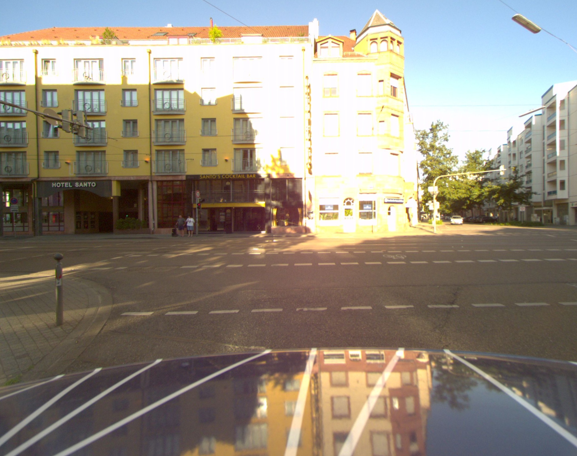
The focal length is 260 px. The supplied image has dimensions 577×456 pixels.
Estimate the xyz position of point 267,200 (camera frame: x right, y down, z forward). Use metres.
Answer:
(-1.71, -2.43, 23.25)

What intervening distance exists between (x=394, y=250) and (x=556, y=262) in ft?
17.7

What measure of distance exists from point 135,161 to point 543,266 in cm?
2573

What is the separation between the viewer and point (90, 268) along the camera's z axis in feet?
30.9

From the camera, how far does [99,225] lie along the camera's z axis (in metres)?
31.3

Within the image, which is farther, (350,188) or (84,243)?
(350,188)

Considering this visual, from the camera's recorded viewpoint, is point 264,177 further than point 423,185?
No

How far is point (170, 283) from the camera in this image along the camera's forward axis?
692 centimetres

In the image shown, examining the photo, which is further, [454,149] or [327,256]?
[454,149]

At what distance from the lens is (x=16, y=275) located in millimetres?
8785

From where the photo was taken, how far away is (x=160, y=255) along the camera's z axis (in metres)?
11.7

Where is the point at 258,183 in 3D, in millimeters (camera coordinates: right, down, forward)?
(-2600, -4050, 23649)

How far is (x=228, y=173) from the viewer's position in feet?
76.8

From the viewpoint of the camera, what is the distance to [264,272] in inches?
298

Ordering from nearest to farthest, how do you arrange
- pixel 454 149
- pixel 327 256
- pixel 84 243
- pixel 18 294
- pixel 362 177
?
pixel 18 294 → pixel 327 256 → pixel 84 243 → pixel 362 177 → pixel 454 149

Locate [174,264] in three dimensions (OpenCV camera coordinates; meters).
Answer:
(-3.90, 1.24, 9.53)

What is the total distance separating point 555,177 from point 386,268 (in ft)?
143

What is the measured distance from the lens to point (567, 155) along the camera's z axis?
102 feet

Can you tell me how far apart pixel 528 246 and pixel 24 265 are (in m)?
21.3

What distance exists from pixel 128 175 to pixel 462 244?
87.4 ft

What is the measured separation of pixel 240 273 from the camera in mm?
7705

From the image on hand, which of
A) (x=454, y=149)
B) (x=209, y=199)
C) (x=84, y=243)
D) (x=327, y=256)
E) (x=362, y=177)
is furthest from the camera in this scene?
(x=454, y=149)

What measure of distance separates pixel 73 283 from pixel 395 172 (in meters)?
22.7
